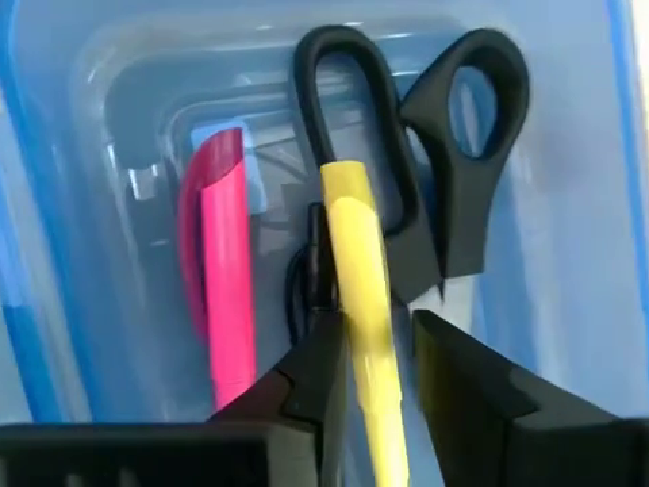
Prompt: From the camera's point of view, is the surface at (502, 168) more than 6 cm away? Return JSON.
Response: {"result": true}

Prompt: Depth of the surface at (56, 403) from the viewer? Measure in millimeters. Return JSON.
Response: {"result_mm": 107}

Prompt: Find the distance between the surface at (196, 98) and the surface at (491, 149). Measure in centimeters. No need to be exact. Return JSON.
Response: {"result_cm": 9}

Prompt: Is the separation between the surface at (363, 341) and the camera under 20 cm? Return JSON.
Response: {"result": true}

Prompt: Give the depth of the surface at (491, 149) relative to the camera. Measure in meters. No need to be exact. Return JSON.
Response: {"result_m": 0.13}

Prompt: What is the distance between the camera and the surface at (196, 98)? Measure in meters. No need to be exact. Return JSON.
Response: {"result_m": 0.12}

